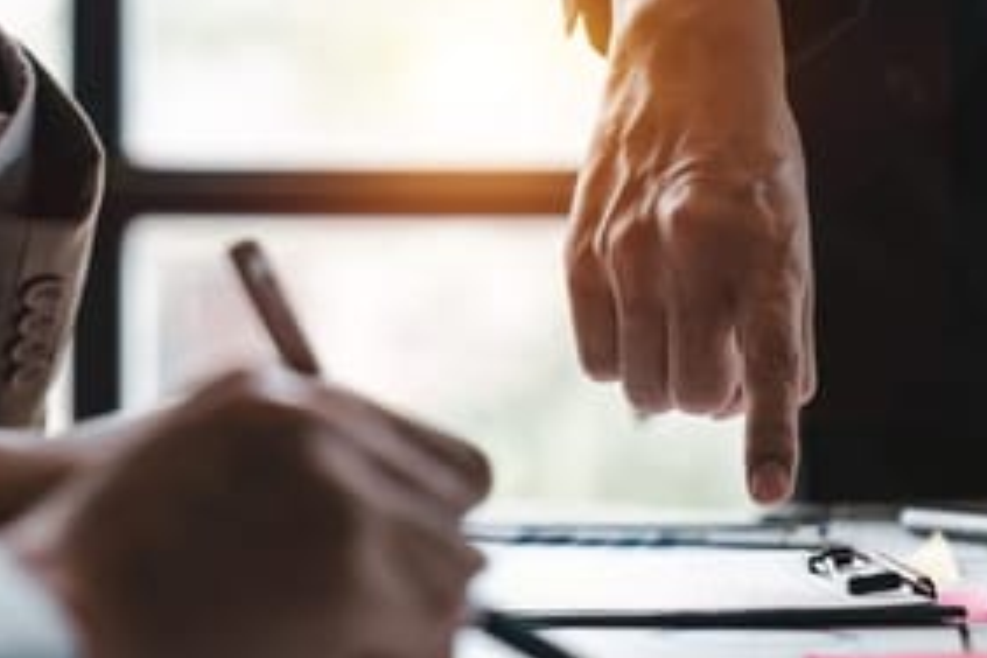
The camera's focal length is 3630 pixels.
Question: Determine whether the clipboard is positioned farther from the camera than the black pen seen at (313, 369).
Answer: Yes

Question: Which one is farther, camera-wise: point (64, 558) or point (918, 407)?
Answer: Point (918, 407) is the farther one.

Question: What's the distance from my viewpoint to point (1, 337)?
Answer: It's 56.9 inches away.

Question: From where this photo was taken, how far away is point (684, 197)?
Answer: About 46.7 inches.

Question: Determine the distance from the black pen seen at (313, 369) to the clipboard seen at (708, 589).
Answer: Approximately 9.8 inches.

